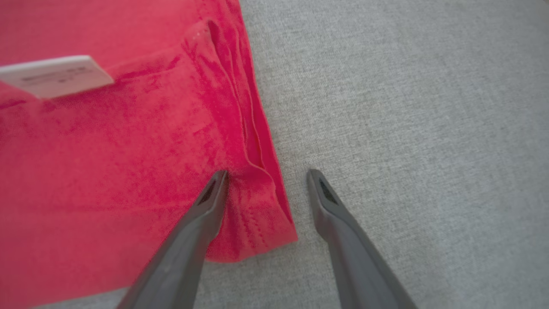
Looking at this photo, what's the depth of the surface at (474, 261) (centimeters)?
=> ~9.3 cm
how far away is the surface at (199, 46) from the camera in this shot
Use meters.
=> ~0.115 m
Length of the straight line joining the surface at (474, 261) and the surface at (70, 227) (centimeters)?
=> ~19.2 cm
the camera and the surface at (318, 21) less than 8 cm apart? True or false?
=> False
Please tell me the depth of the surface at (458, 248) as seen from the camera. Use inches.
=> ~3.7 in
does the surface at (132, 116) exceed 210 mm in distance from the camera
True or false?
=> False
